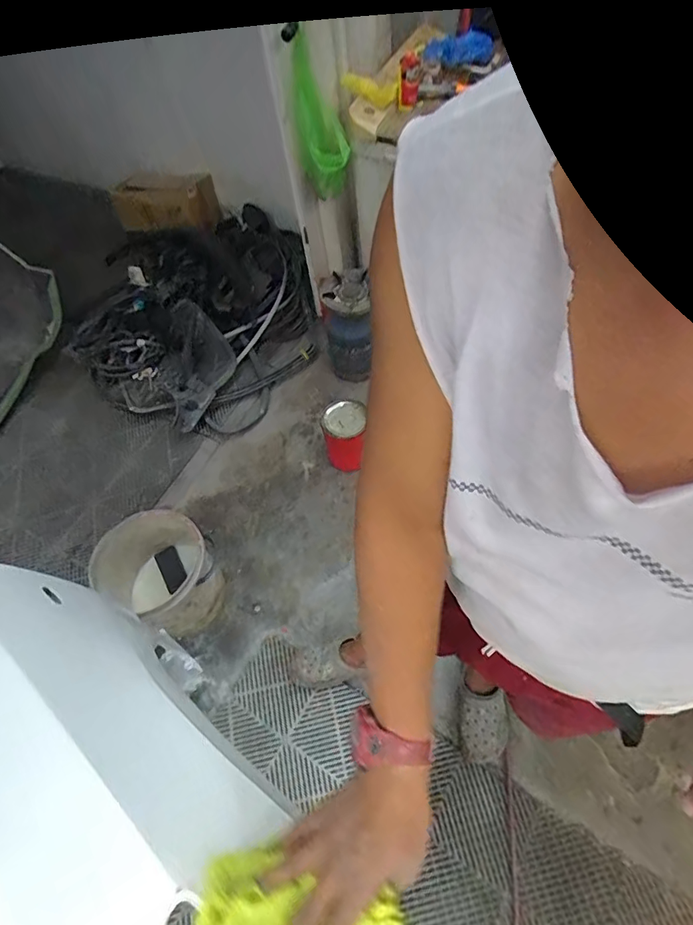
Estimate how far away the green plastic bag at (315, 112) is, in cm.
146.3
